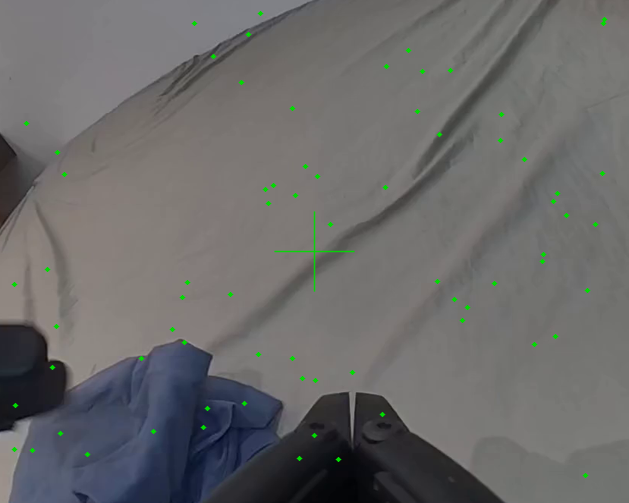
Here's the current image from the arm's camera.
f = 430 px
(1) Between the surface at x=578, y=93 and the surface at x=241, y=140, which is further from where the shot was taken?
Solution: The surface at x=241, y=140.
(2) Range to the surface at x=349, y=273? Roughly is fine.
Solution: 15 inches.
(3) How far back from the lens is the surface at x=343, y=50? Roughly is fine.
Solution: 30 inches.
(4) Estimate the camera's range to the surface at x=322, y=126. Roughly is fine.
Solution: 23 inches.
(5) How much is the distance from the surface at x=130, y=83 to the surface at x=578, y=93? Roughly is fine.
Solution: 61 inches.
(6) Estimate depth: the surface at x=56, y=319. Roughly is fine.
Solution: 24 inches.
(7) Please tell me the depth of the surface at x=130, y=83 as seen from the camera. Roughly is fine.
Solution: 58 inches.
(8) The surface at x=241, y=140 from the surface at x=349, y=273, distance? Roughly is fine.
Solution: 16 inches.
